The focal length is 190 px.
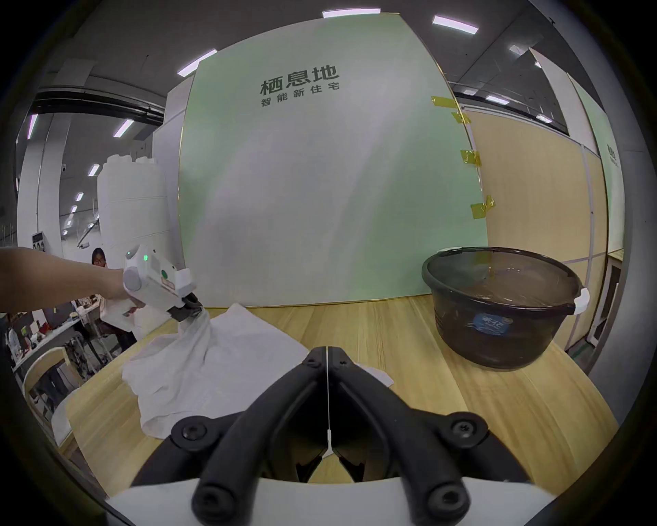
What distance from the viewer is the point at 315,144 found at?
549 mm

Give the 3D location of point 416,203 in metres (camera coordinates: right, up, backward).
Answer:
(0.266, 0.180, -0.534)

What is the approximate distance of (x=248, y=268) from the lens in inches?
25.00

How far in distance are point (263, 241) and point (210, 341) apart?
0.350 m

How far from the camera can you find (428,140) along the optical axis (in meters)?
0.497

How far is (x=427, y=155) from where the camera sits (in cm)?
50.6

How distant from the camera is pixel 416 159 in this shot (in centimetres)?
51.4

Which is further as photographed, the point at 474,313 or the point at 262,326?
the point at 262,326

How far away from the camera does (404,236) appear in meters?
0.554

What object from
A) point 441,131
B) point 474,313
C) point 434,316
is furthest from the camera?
point 441,131

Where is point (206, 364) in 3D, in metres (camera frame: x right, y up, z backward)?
(-0.273, -0.227, -0.342)

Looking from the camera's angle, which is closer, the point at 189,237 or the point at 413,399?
the point at 413,399

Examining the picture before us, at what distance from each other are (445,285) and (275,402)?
30.2cm

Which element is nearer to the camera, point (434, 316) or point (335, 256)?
point (434, 316)

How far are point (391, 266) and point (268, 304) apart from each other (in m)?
0.426

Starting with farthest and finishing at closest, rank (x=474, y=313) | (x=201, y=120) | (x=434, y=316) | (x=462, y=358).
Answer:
1. (x=201, y=120)
2. (x=434, y=316)
3. (x=462, y=358)
4. (x=474, y=313)

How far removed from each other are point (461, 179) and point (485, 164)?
0.139 meters

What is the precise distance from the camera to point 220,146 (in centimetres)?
58.6

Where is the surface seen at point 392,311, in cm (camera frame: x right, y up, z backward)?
(17.8, -13.5, -51.4)

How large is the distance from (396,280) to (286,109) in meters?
0.697

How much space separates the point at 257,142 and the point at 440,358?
806 mm

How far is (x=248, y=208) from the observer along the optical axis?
1.983 ft

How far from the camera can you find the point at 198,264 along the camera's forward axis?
662mm
